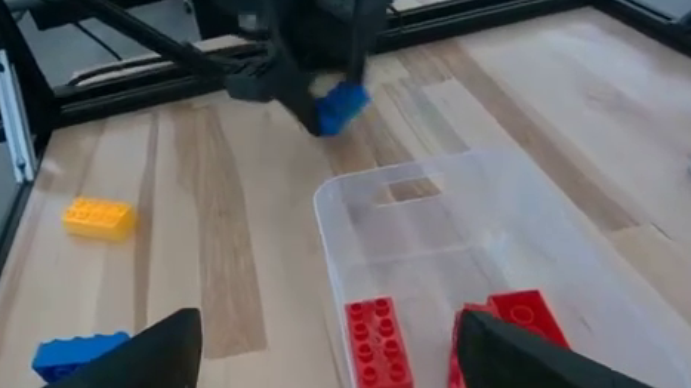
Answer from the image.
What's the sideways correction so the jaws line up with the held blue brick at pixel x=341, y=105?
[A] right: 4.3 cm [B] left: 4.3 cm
[A] right: 4.3 cm
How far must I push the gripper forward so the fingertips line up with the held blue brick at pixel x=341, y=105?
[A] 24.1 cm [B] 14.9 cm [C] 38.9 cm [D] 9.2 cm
[C] 38.9 cm
